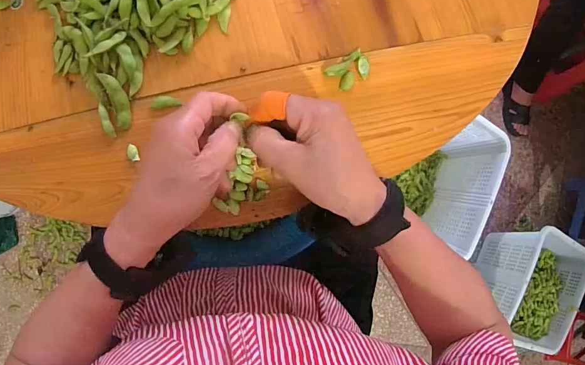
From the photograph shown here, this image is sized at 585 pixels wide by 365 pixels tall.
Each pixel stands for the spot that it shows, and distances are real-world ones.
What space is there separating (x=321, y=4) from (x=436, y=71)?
14.9cm

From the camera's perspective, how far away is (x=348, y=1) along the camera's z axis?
1.253ft

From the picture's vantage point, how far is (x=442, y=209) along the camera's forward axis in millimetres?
1120

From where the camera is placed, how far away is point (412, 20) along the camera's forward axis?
395mm

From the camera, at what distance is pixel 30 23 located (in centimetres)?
31.8

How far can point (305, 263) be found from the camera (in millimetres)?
536

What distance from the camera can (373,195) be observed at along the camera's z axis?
0.954ft

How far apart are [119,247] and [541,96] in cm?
156.1

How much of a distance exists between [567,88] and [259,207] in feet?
4.985

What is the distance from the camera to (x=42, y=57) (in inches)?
12.64

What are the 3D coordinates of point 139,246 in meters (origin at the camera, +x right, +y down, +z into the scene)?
(-0.108, 0.049, 0.259)

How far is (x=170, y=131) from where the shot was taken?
26.4cm

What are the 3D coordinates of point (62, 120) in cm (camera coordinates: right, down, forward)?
(-22.7, -5.6, 32.9)

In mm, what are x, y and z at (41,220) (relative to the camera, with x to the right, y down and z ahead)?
(-768, 149, 1012)

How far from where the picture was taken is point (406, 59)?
0.393 m

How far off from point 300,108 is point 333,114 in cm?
2.6
